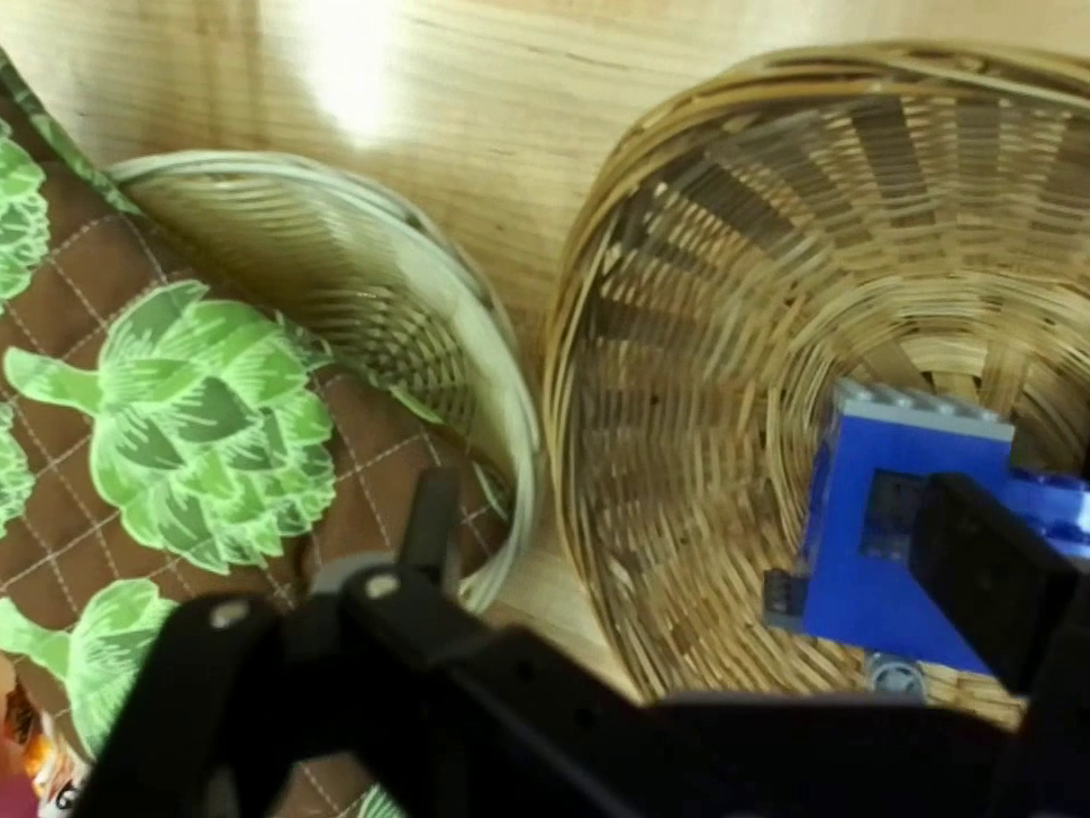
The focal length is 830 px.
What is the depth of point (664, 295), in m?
0.199
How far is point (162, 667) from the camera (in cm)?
9.5
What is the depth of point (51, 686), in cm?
26.0
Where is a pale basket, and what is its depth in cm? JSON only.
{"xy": [355, 261], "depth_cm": 25.5}
